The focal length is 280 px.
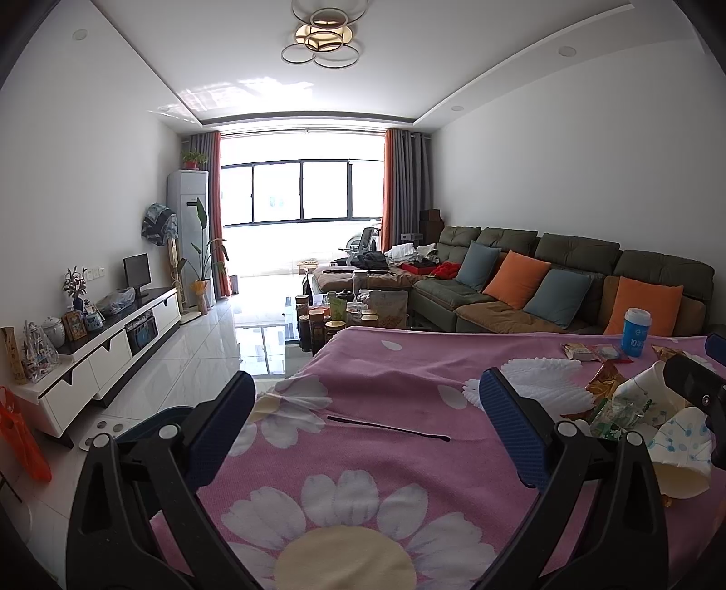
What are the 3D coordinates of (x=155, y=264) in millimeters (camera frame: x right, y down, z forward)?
(-2282, -297, 2368)

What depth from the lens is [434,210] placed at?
3531mm

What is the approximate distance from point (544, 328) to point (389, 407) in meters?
1.362

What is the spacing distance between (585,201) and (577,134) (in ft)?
1.737

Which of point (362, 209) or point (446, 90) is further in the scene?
point (362, 209)

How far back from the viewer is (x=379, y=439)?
223mm

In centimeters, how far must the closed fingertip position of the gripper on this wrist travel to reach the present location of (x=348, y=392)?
17.6

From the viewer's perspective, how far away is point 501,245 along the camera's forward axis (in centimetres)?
215.0

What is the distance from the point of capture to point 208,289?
2962 mm

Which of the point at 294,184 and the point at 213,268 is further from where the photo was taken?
the point at 294,184

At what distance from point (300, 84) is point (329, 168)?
5.486 feet

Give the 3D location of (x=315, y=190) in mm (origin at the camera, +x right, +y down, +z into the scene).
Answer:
(-765, -1481, 3846)

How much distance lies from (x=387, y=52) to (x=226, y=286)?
3247 millimetres

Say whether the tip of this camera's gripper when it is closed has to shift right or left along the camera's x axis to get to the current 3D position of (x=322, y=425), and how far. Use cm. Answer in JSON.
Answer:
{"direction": "left", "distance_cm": 4.2}

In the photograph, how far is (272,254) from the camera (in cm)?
394.3

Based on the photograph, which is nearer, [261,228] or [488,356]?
[488,356]

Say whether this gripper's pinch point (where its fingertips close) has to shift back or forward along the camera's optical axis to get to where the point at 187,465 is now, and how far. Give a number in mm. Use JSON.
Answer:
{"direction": "back", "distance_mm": 76}

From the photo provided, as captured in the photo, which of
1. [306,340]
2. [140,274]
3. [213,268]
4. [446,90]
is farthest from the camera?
[213,268]

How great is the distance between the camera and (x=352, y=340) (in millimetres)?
430

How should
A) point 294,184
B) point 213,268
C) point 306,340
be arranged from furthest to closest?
point 294,184
point 213,268
point 306,340

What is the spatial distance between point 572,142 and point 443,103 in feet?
5.283

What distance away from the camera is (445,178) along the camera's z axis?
3.406 meters

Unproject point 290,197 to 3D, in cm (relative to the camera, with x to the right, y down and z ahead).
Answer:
(-111.6, -137.4, 379.2)

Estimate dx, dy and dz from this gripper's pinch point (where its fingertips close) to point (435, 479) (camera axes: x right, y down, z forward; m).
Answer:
(0.051, 0.106, 0.040)

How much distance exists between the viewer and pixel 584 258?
1.372 meters

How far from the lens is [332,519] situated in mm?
139

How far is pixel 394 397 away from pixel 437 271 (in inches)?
94.48
